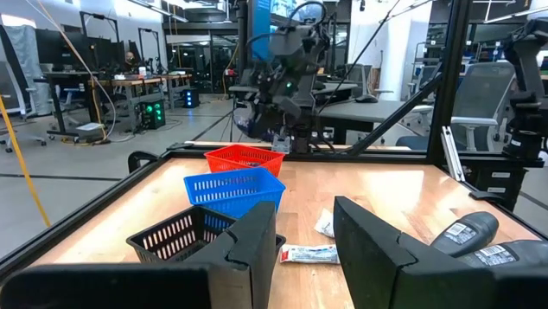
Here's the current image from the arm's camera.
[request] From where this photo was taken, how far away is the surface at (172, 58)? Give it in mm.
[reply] About 4859 mm from the camera.
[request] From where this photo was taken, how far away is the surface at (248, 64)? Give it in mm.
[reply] About 1339 mm from the camera.
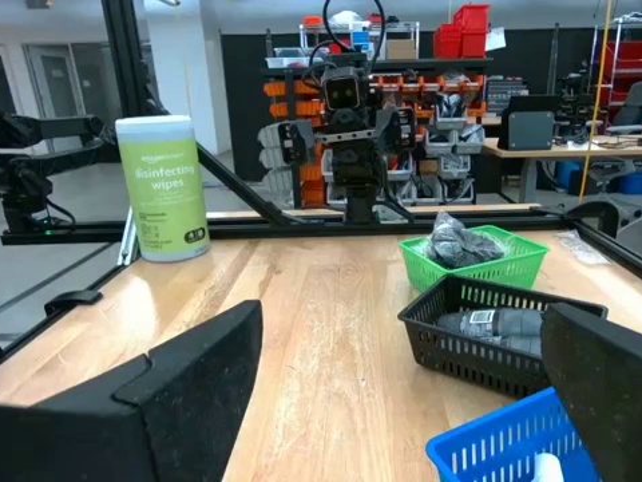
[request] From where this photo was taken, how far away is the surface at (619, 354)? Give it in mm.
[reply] About 71 mm from the camera.
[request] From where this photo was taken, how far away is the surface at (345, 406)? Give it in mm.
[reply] About 348 mm from the camera.
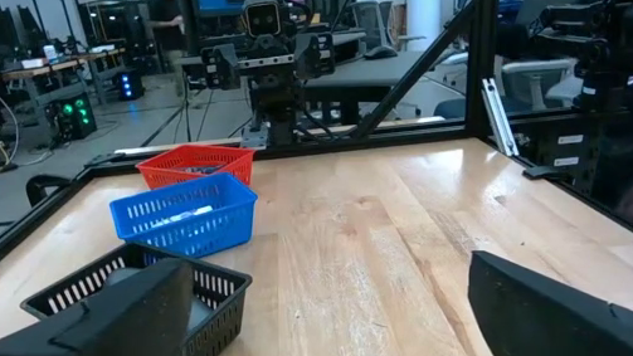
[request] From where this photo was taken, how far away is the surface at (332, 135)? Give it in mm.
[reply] About 788 mm from the camera.
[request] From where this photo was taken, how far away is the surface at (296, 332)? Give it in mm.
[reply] About 334 mm from the camera.
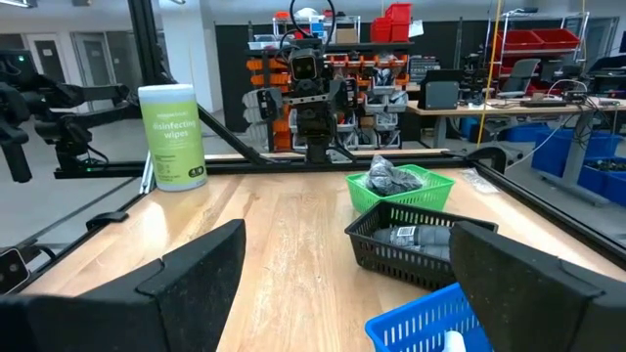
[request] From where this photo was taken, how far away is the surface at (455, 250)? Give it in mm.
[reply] About 99 mm from the camera.
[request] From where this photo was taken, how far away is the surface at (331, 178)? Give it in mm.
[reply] About 702 mm from the camera.
